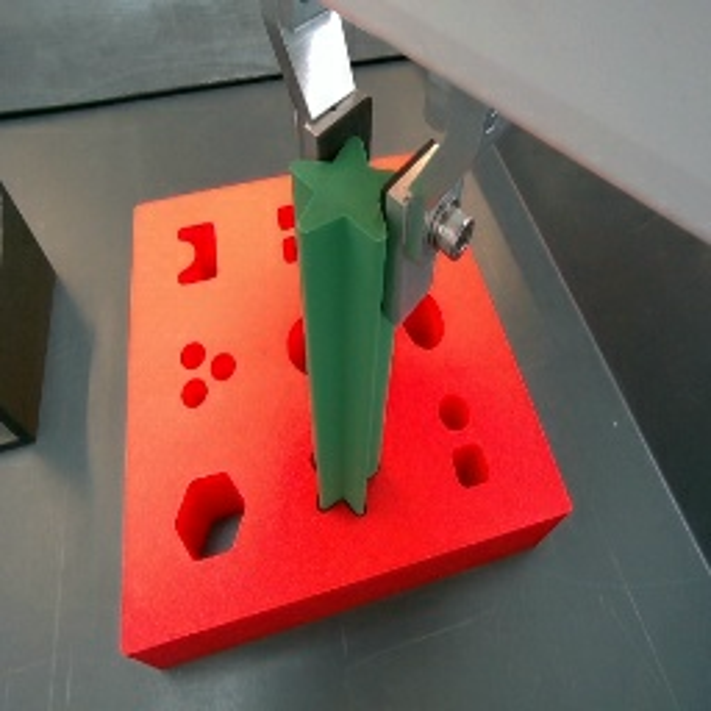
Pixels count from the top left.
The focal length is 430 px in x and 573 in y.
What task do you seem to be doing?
Fitting a green star-shaped peg into a matching hole
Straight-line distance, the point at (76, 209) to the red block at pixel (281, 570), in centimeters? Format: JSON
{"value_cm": 31.9}
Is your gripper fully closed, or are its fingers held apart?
Held apart, around an object
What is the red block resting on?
A grey surface
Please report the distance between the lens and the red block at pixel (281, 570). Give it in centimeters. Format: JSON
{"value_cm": 21.0}
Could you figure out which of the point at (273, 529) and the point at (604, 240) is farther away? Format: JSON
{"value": "point at (604, 240)"}
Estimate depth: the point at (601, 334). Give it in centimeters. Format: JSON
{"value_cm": 32.8}
